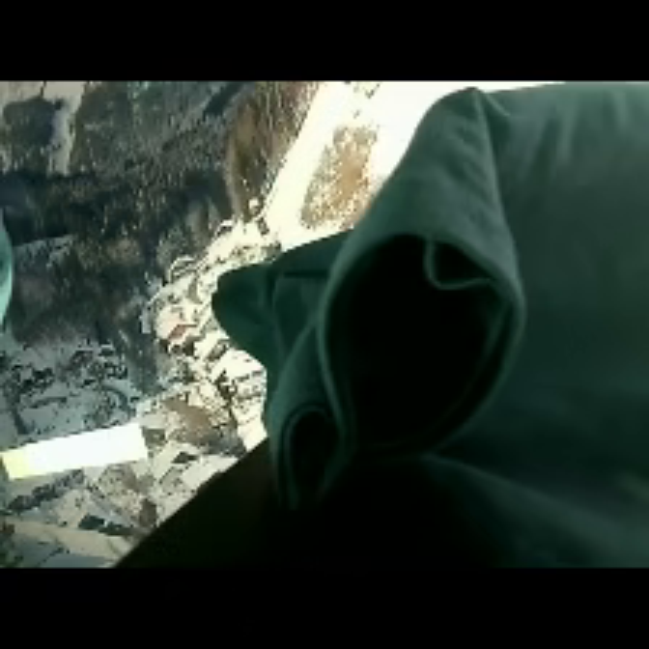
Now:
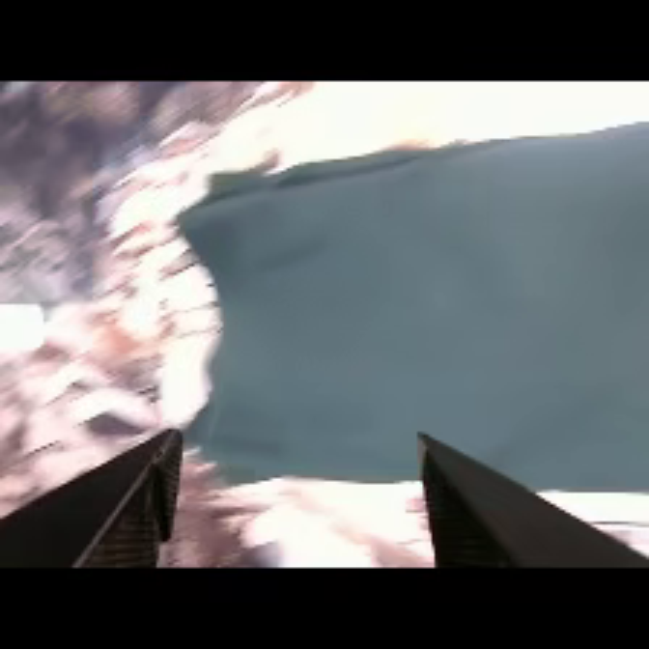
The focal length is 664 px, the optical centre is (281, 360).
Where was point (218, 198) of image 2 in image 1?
[225, 294]
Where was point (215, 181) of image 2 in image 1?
[220, 282]
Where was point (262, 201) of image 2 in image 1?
[255, 289]
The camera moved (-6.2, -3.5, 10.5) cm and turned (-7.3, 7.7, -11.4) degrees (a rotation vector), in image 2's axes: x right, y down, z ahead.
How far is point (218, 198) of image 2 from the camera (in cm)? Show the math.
In image 1: (225, 294)
Lens distortion: small
With the camera's turn undone = (225, 294) rotated by (7.3, -7.7, 11.4) degrees = (155, 186)
Parallax in x = 155 - 218 = -63 px
Pixels from centre = 155 - 281 = -126 px
Depth = (focal length × move right - pixels from centre × move ahead) / parallax = (664 × (-6.2) - (-126) × 10.5) / (-63) = (-4116.8 - (-1323)) / (-63) = -2793.8 / (-63) = 44.3 cm
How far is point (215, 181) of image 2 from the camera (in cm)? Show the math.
In image 1: (220, 282)
Lens distortion: small
With the camera's turn undone = (220, 282) rotated by (7.3, -7.7, 11.4) degrees = (152, 172)
Parallax in x = 152 - 215 = -63 px
Pixels from centre = 152 - 281 = -129 px
Depth = (focal length × move right - pixels from centre × move ahead) / parallax = (664 × (-6.2) - (-129) × 10.5) / (-63) = (-4116.8 - (-1354.5)) / (-63) = -2762.3 / (-63) = 43.8 cm
